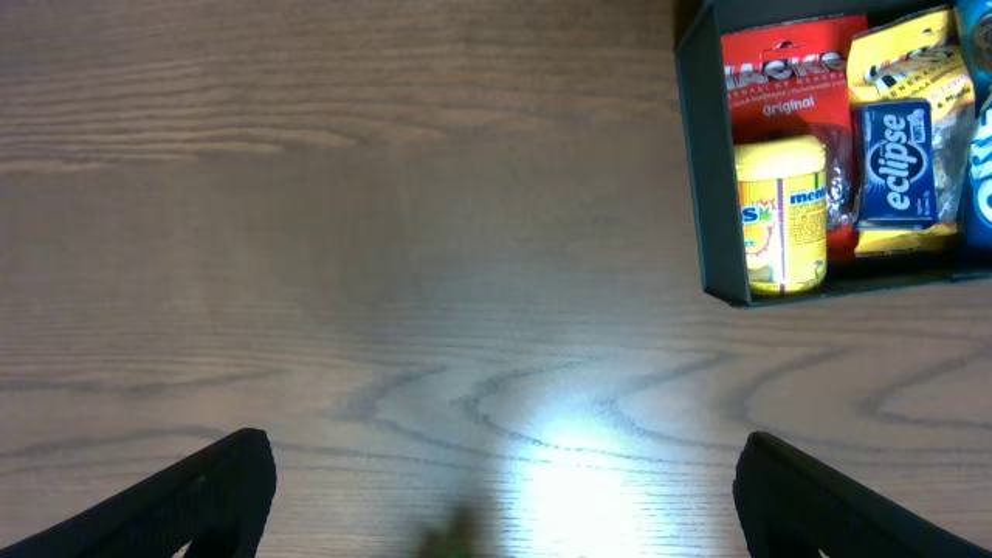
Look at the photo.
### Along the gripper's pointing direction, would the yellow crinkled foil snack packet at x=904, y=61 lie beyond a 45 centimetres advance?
nope

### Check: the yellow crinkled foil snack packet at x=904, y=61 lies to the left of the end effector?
nope

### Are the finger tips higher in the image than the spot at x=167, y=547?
yep

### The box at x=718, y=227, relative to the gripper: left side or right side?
right

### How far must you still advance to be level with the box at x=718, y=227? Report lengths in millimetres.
245 millimetres

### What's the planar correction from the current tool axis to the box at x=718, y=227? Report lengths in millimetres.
146 millimetres right, 44 millimetres down

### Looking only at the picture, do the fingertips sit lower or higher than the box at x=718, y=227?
lower

